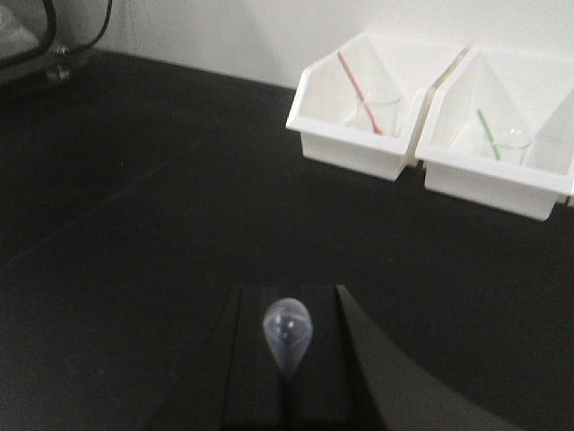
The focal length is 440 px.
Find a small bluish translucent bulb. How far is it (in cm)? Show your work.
Pixel: (287, 335)
Opposite edges: (277, 299), (300, 362)
Size in pixels = √((300 − 277)² + (362 − 299)²) = 67 px
Real size ≈ 1.5 cm
Depth = focal length × real size ÷ size in pixels = 440 × 1.5 ÷ 67 = 9.9 cm
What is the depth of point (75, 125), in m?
0.684
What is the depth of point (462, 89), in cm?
53.2
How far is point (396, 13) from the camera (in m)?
0.618
